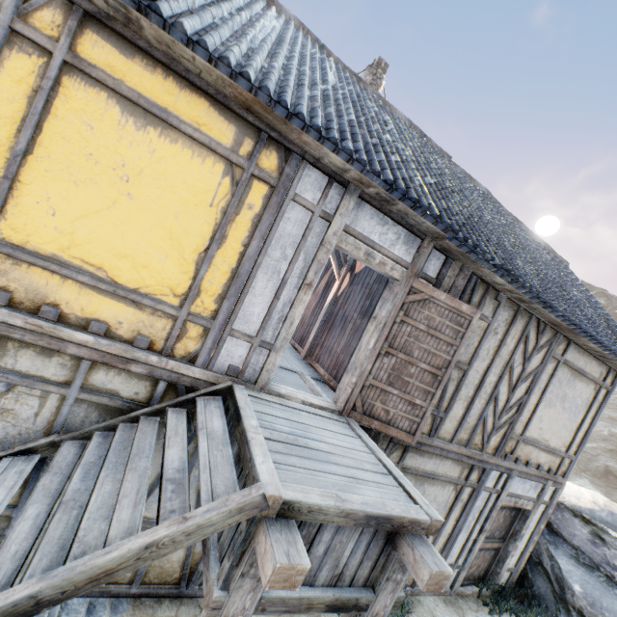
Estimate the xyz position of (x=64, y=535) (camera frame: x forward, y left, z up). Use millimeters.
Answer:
(2115, 1676, -1557)

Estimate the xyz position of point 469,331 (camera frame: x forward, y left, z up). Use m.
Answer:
(4.50, -2.35, -0.33)

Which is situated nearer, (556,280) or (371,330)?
(371,330)

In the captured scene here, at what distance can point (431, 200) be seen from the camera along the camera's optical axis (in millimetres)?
4031

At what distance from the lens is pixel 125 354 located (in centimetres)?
330

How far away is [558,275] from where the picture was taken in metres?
7.17

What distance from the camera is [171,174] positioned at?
315cm

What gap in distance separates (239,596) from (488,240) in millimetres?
4877

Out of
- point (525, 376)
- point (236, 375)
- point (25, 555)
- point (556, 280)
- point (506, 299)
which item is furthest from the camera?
point (556, 280)

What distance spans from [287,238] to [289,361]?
350 centimetres

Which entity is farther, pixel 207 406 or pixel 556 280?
pixel 556 280

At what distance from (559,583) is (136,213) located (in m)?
11.3

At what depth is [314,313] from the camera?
26.3 feet

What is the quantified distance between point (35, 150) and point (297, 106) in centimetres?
240

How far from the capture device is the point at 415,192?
3746mm

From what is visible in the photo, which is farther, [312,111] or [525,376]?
[525,376]

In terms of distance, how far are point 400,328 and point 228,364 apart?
238cm

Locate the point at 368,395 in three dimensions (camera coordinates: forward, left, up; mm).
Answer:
(4410, -861, -1247)

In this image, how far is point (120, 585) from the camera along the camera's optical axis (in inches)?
151

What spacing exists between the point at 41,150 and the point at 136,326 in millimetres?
1784

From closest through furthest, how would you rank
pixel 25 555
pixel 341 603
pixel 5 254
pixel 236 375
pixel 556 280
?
pixel 25 555
pixel 341 603
pixel 5 254
pixel 236 375
pixel 556 280

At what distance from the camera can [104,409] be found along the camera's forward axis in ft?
11.0

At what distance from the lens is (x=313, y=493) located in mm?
2375
